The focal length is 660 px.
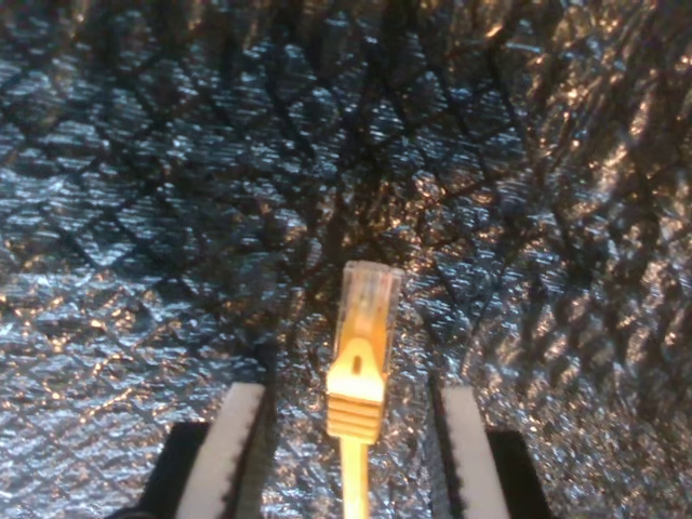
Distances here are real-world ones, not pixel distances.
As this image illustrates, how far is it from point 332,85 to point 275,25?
0.045ft

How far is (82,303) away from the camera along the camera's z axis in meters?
0.126

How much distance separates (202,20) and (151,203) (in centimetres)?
3.4

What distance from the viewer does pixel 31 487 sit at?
145 mm

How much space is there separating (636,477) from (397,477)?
0.071 meters

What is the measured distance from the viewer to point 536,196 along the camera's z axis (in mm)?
135

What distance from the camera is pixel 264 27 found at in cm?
10.8

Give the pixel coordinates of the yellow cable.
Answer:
[356, 434]

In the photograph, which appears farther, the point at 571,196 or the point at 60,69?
the point at 571,196

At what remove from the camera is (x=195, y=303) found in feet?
0.430

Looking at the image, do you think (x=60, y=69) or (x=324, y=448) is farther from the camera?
(x=324, y=448)

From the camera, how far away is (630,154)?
13.3cm

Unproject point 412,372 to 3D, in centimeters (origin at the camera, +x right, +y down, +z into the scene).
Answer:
(1.3, 2.6, 15.1)

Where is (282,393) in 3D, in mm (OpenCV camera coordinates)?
(-16, 30, 146)

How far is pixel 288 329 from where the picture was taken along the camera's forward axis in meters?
0.138

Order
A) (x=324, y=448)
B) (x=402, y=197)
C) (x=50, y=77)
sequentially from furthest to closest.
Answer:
(x=324, y=448) > (x=402, y=197) > (x=50, y=77)

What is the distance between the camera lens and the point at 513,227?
0.136 metres

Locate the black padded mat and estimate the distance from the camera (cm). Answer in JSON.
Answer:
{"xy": [131, 216], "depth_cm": 11.9}

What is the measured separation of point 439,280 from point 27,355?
0.083m
